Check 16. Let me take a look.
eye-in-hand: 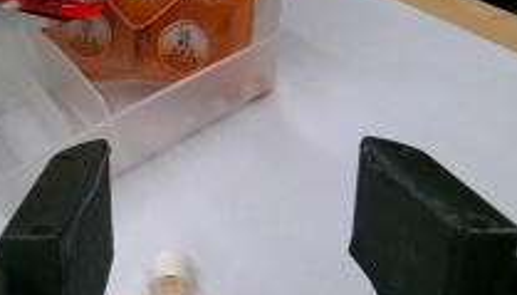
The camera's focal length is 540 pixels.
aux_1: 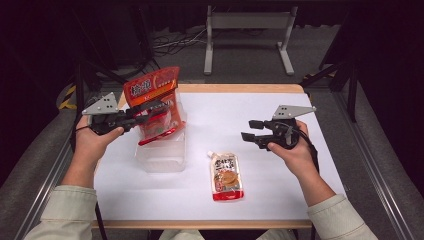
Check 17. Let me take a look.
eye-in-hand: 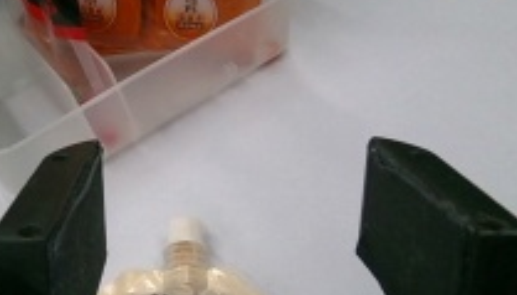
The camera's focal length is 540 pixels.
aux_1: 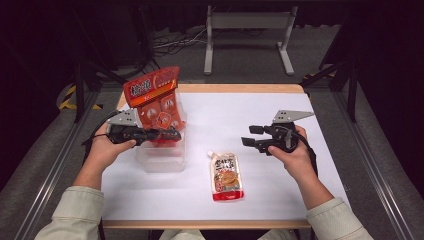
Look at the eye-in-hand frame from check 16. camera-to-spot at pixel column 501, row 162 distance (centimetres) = 34
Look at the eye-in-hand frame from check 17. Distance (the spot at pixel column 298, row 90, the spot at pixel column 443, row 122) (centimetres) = 9
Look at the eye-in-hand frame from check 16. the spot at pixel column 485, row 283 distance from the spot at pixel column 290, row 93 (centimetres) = 32
